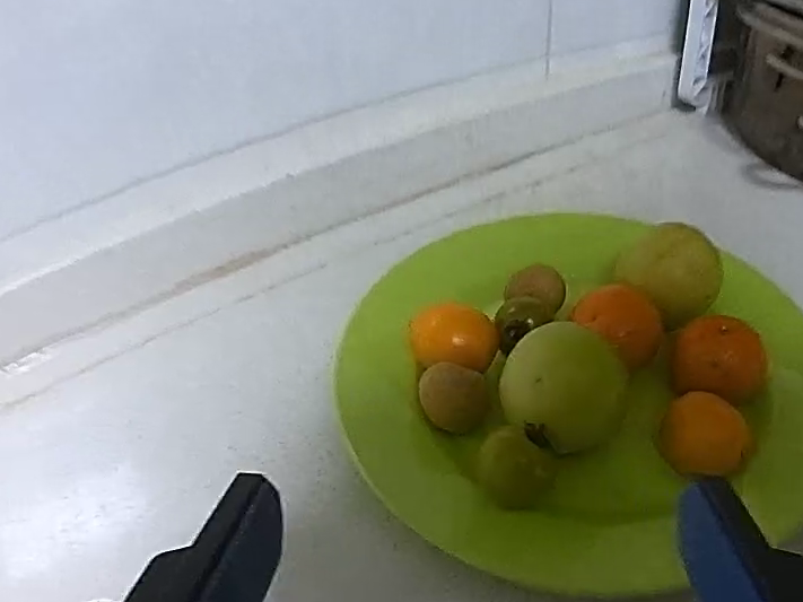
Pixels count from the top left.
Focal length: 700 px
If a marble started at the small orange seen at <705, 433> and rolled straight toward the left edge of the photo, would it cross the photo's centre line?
yes
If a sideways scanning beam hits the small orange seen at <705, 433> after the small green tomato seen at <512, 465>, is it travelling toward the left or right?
right
